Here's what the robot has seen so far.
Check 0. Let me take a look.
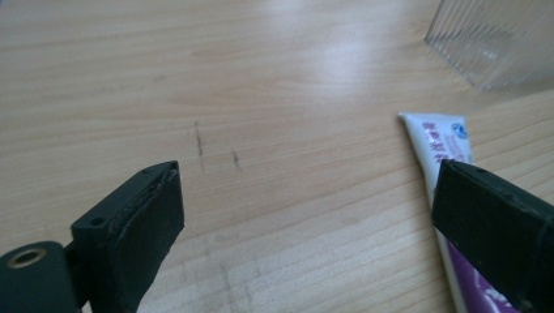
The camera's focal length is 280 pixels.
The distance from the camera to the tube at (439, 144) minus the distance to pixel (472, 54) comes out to -61 mm.
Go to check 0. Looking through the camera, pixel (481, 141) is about 203 mm away.
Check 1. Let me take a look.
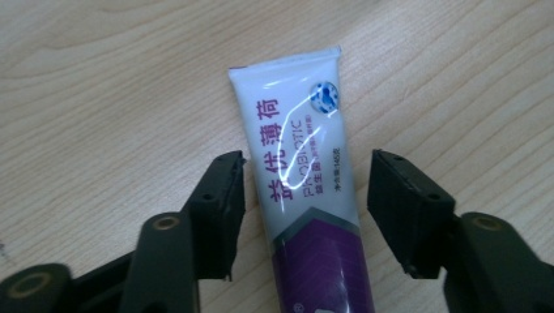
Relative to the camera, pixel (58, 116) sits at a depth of 125 mm.
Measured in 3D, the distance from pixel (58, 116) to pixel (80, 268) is 67 mm.
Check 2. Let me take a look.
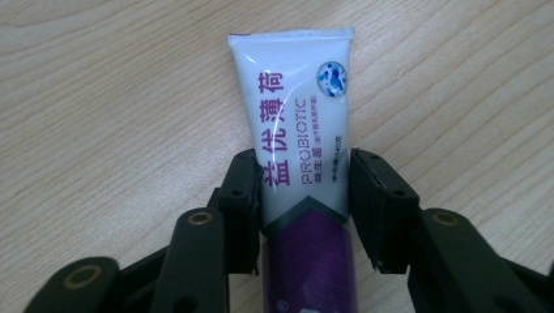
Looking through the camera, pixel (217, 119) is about 113 mm away.
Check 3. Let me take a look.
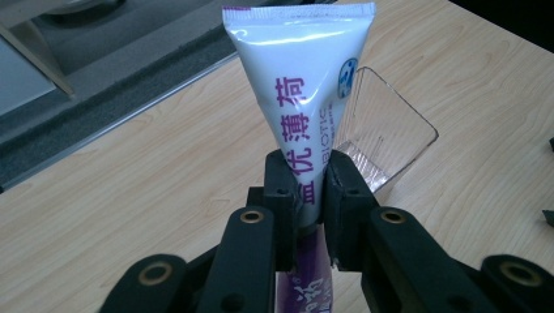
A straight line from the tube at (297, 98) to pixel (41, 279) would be 368 mm long.
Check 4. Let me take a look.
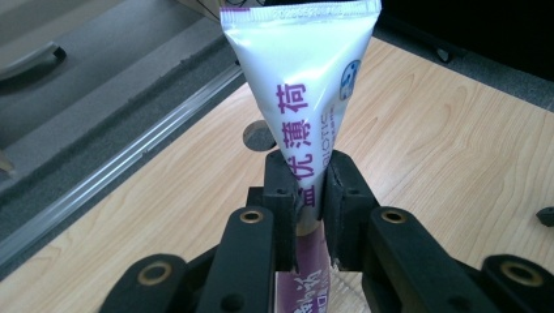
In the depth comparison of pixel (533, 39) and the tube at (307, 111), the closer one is the tube at (307, 111).
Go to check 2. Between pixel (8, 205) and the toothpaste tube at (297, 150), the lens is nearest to the toothpaste tube at (297, 150).
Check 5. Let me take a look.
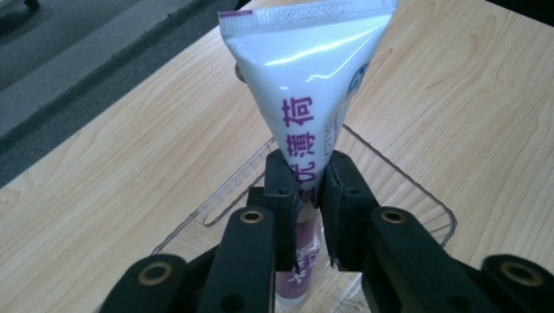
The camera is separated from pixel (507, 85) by 282 mm.
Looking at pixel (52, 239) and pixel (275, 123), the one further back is pixel (52, 239).
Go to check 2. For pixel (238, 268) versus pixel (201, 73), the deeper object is pixel (201, 73).
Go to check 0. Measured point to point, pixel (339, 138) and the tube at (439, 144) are 62 mm apart.
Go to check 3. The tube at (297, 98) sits 78 mm from the camera.
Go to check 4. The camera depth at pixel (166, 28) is 1512 mm.
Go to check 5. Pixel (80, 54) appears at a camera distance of 1174 mm.
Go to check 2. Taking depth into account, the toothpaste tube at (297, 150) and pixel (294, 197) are 14 mm apart.
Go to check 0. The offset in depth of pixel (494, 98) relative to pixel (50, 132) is 46 mm.
